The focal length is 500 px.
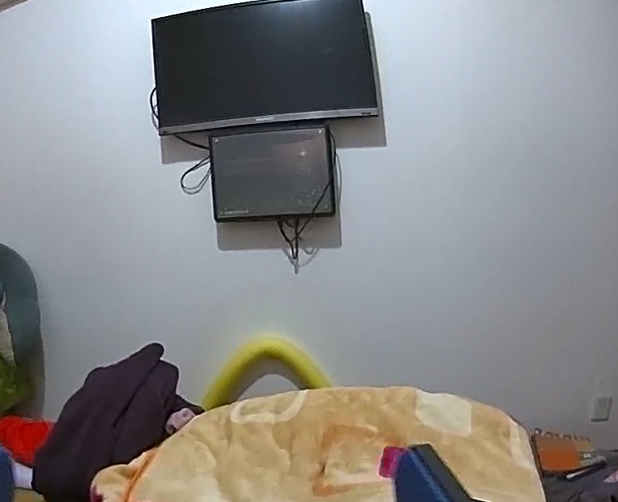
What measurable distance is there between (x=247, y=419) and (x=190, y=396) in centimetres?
89.2

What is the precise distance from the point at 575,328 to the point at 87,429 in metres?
1.598

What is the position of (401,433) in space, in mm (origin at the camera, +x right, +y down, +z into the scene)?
(178, 323, 862)

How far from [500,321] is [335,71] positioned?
984 mm

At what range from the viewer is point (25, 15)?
168.7 centimetres

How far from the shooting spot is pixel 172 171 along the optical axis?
1.691m

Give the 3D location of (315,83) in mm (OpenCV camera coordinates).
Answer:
(38, -538, 1560)

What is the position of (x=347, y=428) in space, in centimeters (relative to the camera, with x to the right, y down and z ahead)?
(7.9, 31.9, 87.6)

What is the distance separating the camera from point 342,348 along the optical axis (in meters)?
1.688

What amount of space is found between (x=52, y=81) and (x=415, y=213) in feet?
4.706

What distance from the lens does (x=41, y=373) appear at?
1782 mm

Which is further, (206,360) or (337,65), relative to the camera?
(206,360)

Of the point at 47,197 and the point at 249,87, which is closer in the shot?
the point at 249,87

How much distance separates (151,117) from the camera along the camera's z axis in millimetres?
1680

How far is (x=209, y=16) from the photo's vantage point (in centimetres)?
156.7

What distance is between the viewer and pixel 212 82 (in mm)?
1584

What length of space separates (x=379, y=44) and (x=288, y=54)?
31.5 centimetres

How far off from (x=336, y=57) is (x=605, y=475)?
1.536 m

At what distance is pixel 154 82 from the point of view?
166.8cm

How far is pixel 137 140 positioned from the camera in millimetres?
1691

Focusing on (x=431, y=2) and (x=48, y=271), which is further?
(x=48, y=271)
